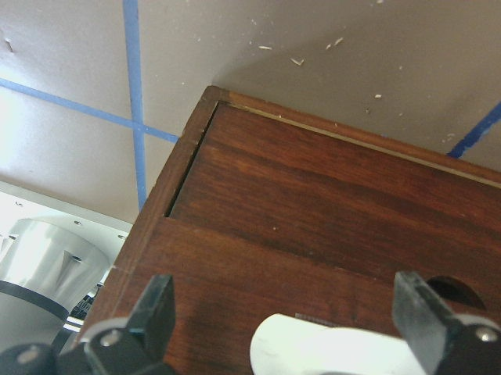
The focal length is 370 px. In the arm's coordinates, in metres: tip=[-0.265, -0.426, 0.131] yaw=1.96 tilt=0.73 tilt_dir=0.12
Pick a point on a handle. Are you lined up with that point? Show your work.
Handle: pixel (313, 347)
Where the gripper would land if lowered vertically: (323, 86)
Offset right in the image: about 0.020 m (measured parallel to the ground, though from here the point appears left of the landing spot)
Offset up in the image: about -0.034 m
Image right, in the arm's axes = (cos(yaw), sin(yaw)) = (cos(1.96), sin(1.96)) = (-0.379, 0.925)
Image up, in the arm's axes = (-sin(yaw), cos(yaw)) = (-0.925, -0.379)
Move = offset right * image right + offset up * image up = 0.020 * (-0.379, 0.925) + (-0.034) * (-0.925, -0.379) = (0.024, 0.031) m
New position = tip + move = (-0.265, -0.426) + (0.024, 0.031) = (-0.241, -0.395) m
Distance to move = sqrt(0.024^2 + 0.031^2) = 0.039 m
Lined up (within 0.02 m)? 0.039 >= 0.02, so no
